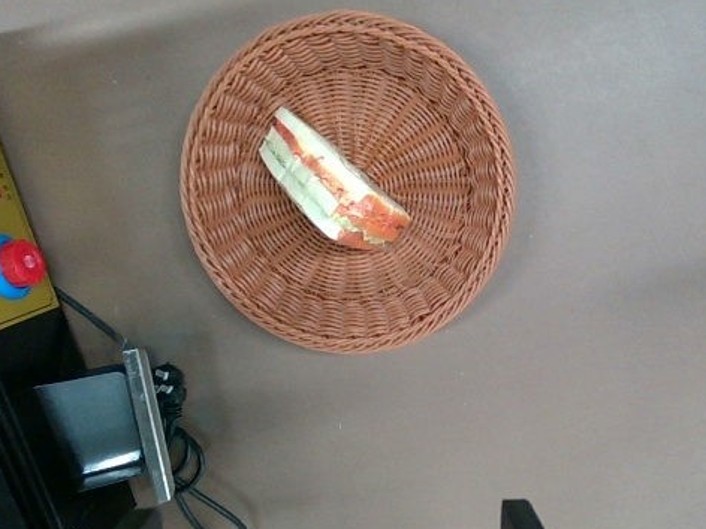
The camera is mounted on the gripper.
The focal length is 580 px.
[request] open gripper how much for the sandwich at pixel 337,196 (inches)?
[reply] about 2.1 inches
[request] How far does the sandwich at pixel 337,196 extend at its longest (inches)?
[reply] about 5.7 inches
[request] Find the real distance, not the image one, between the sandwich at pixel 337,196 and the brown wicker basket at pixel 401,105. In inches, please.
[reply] about 5.5 inches
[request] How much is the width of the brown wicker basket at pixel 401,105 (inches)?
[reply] about 11.4 inches
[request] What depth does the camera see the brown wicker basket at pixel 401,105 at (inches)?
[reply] about 20.8 inches
